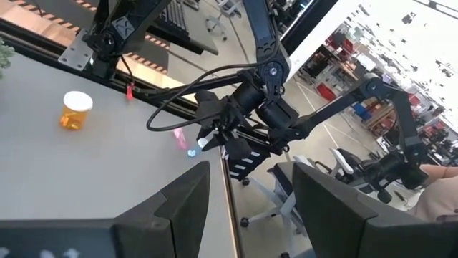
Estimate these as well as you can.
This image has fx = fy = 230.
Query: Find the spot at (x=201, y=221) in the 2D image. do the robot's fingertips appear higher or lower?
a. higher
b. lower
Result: a
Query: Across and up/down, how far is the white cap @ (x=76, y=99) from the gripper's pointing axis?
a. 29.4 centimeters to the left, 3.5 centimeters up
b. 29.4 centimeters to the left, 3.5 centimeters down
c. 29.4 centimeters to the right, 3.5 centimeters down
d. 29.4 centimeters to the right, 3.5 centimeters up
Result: b
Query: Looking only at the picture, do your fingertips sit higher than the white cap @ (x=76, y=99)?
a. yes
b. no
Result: b
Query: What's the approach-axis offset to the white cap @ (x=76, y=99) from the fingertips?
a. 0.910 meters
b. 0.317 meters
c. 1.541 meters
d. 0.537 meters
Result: b
